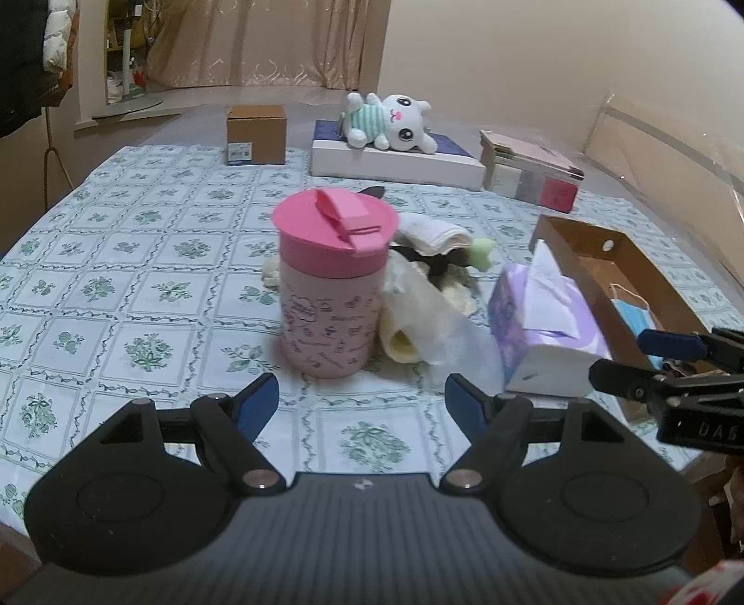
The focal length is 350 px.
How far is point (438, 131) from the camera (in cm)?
112.5
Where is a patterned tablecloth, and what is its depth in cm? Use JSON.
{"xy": [116, 261], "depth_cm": 36.1}
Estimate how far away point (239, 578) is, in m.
0.035
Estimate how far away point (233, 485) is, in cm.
6.0
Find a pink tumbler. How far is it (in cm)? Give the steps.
Pixel: (334, 289)
Endpoints: (278, 272), (381, 294)
Apparent size = √((381 - 278)² + (294 - 272)²) = 105 px
True size ≈ 7.7 cm
Distance from the camera = focal length · true size / apparent size = 350 · 7.7 / 105 = 25.7 cm
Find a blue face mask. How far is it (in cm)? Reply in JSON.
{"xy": [634, 312], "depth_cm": 42.0}
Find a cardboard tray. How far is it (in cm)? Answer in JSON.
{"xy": [599, 261], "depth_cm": 52.9}
